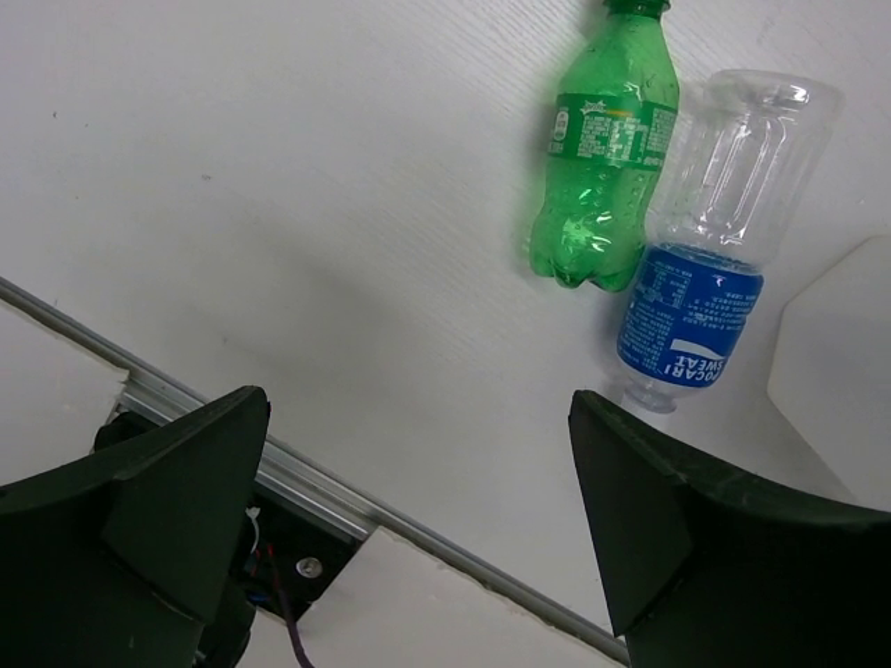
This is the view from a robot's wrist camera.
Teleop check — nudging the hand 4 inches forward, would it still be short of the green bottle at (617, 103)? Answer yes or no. yes
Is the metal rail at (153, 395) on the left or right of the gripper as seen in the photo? left
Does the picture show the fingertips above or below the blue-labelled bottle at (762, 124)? below
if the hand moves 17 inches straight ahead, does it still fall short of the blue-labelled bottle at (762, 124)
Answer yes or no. no
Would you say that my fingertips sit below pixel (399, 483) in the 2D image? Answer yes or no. no
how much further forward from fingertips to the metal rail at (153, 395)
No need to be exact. about 5 inches
